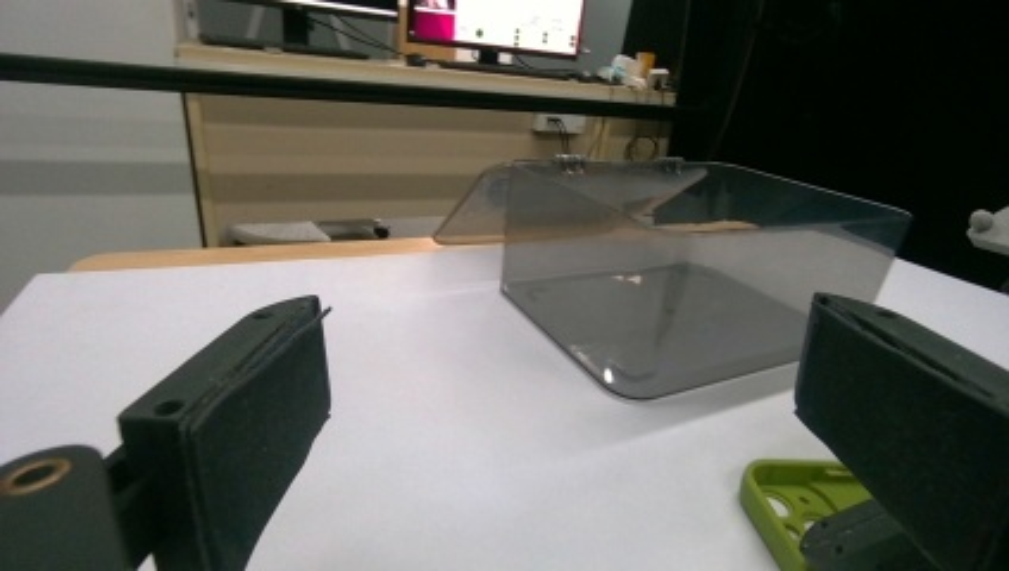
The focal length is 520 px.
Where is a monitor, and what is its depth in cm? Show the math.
Pixel: (517, 27)
Opposite edges: (408, 32), (579, 32)
Size in pixels = 579 - 408 = 171 px
Actual size ~ 60.1 cm
Distance = focal length * actual size / size in pixels = 520 * 60.1 / 171 = 182.8 cm
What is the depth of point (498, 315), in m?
0.358
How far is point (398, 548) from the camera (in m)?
0.182
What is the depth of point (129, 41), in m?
1.079
